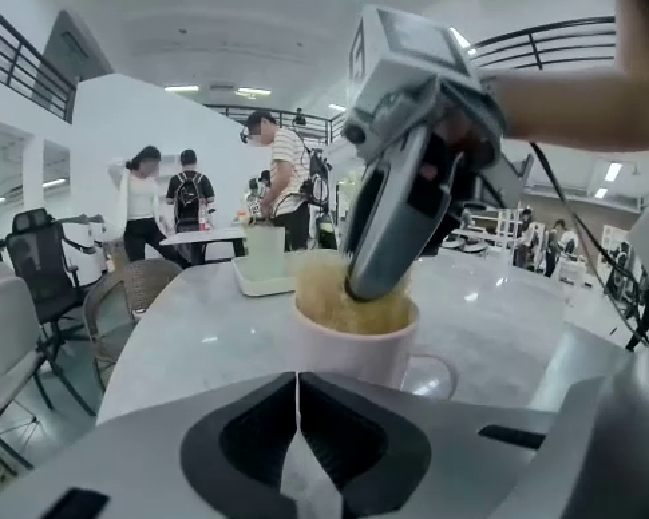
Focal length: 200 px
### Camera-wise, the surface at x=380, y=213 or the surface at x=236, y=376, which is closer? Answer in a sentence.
Between the surface at x=236, y=376 and the surface at x=380, y=213, the nearer to the camera turns out to be the surface at x=380, y=213.

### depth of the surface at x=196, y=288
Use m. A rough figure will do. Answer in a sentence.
Seen from the camera, the surface at x=196, y=288 lies at a depth of 0.37 m.

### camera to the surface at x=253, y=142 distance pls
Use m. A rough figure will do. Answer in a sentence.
The surface at x=253, y=142 sits 1.29 m from the camera.

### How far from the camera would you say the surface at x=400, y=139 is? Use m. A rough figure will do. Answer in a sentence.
The surface at x=400, y=139 lies at roughly 0.12 m from the camera.

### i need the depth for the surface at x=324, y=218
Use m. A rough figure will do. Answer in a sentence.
The distance from the camera to the surface at x=324, y=218 is 1.45 m.

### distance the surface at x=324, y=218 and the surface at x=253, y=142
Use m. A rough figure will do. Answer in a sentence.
Measured point to point, the surface at x=324, y=218 and the surface at x=253, y=142 are 0.75 m apart.

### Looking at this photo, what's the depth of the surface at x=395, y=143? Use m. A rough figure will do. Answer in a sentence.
The surface at x=395, y=143 lies at roughly 0.13 m from the camera.

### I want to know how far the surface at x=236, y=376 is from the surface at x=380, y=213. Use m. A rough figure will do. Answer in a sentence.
A string stretched from the surface at x=236, y=376 to the surface at x=380, y=213 would measure 0.18 m.

